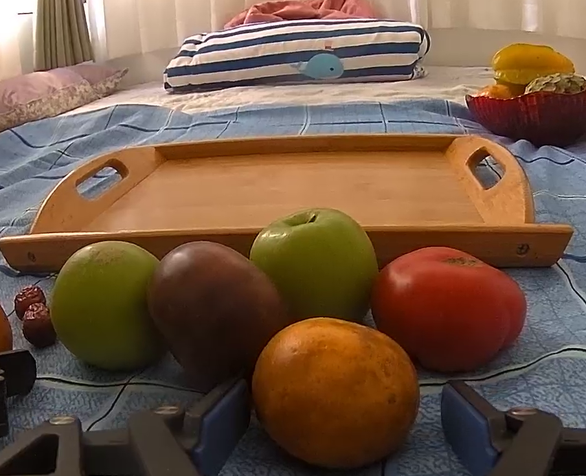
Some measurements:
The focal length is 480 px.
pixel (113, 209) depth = 0.387 metres
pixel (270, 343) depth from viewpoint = 0.151 metres
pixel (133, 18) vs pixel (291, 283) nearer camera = pixel (291, 283)
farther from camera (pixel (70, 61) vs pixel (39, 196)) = pixel (70, 61)
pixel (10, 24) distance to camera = 1.423 metres
